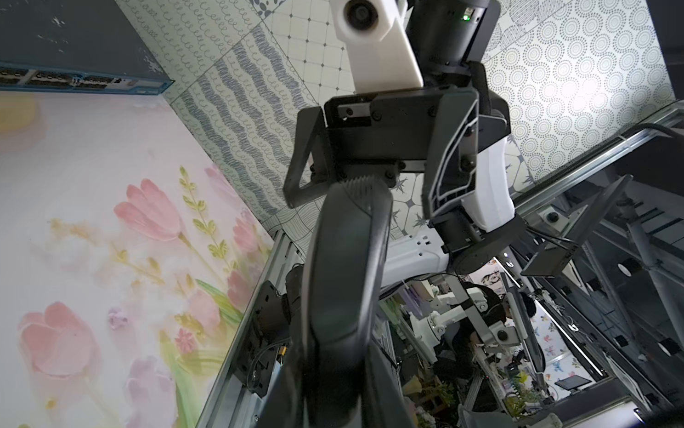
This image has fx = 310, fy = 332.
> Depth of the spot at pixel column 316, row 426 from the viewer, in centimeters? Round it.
7 cm
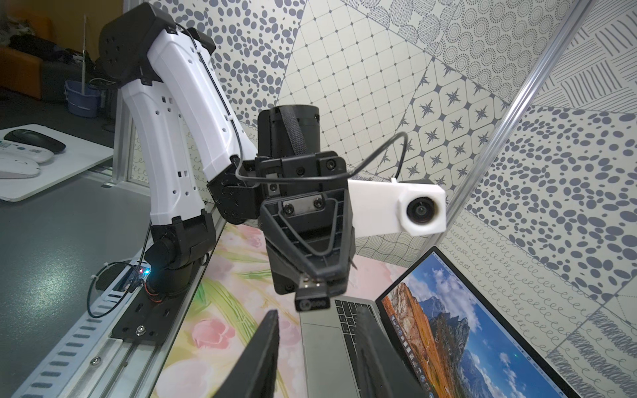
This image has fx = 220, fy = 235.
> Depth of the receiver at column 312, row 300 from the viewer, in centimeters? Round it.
9 cm
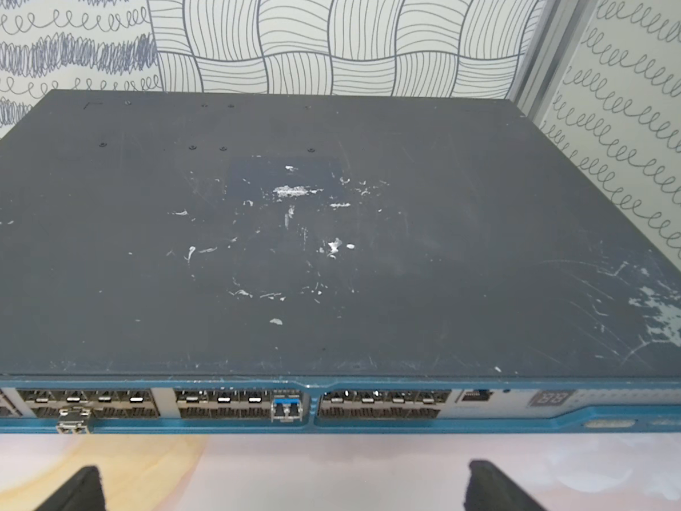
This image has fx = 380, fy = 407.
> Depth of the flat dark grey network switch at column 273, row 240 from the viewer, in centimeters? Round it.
22 cm
